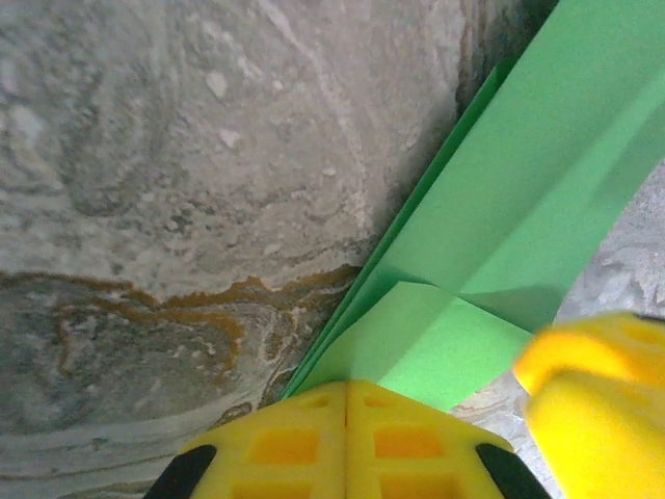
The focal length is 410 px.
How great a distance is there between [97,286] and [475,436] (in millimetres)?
60

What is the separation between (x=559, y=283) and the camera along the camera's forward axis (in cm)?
13.0

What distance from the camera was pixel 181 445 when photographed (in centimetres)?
7.4

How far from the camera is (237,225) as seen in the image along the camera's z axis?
0.061 m

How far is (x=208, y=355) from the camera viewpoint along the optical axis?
2.69 inches

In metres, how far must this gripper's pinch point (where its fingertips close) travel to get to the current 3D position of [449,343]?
0.034

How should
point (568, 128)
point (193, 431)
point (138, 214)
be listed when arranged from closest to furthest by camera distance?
point (138, 214)
point (193, 431)
point (568, 128)

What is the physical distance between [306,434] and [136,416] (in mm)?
28

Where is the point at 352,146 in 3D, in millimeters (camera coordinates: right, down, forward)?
(2, -17, 66)

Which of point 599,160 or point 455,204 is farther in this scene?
point 599,160

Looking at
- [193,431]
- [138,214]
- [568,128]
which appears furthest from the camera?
[568,128]

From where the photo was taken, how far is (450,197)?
0.084 meters

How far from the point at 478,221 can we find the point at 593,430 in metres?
0.047

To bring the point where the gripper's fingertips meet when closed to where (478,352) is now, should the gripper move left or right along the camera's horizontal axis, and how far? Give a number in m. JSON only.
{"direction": "right", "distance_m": 0.040}

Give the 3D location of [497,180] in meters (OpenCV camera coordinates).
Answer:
(0.035, -0.015, 0.090)

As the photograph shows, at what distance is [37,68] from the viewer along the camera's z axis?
4.1cm

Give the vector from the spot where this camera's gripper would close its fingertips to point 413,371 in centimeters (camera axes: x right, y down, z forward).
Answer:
(1.8, -0.4, 1.2)

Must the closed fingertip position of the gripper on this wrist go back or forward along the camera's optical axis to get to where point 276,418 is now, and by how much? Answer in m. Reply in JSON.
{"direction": "back", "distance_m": 0.021}

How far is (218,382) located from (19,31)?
0.185 ft

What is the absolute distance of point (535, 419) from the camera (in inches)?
3.40

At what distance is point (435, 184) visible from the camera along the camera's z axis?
0.261 ft

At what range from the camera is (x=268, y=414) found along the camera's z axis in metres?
0.073

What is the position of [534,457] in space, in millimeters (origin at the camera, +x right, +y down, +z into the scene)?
(103, 109, 211)

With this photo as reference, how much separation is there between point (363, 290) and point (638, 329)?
8.1cm

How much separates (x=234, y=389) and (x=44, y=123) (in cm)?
5.2

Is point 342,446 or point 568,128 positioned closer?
point 342,446

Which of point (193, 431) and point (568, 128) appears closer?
point (193, 431)
